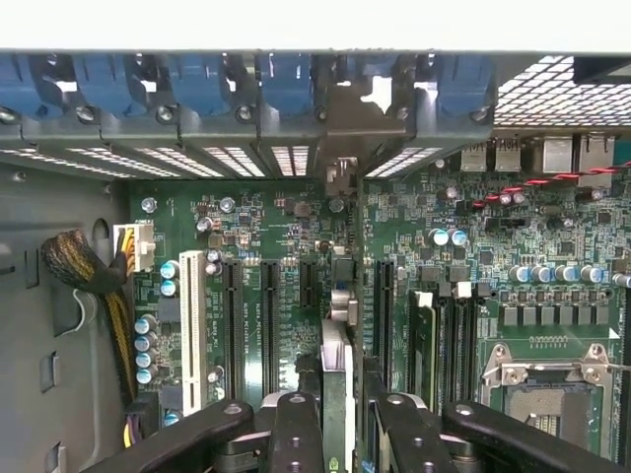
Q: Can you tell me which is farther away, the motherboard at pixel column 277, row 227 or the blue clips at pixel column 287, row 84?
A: the motherboard
